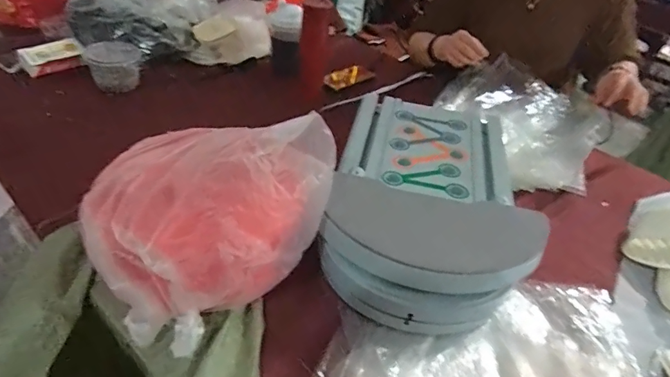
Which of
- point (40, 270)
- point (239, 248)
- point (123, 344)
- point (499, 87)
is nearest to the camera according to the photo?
point (239, 248)

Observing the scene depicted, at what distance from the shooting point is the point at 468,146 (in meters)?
0.800

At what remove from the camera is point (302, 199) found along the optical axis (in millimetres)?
515

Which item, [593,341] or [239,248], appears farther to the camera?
[593,341]

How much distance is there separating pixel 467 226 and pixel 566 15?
0.686 m

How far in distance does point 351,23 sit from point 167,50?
3.386ft

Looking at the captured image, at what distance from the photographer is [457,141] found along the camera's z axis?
827 millimetres

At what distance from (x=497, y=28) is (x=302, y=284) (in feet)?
2.696

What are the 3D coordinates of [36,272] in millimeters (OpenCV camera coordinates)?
(-419, 118, 613)

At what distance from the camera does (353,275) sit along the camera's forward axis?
58.6cm

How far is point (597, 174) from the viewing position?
88.6cm

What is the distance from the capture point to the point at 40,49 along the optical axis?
3.101 feet

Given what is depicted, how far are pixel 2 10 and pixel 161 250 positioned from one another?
1.043 meters

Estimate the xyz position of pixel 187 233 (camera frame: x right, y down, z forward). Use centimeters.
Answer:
(-15.7, 4.8, 46.6)

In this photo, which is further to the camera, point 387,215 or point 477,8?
point 477,8

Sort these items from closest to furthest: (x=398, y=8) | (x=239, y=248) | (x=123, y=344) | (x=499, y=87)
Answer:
(x=239, y=248)
(x=123, y=344)
(x=499, y=87)
(x=398, y=8)

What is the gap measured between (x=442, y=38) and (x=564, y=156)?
399 millimetres

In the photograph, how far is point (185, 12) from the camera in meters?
1.073

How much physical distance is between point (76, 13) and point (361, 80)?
669 millimetres

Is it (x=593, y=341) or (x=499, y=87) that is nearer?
(x=593, y=341)

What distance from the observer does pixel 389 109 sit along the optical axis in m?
0.887

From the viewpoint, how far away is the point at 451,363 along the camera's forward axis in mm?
546

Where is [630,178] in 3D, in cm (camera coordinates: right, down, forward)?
(60.3, -2.0, 90.3)
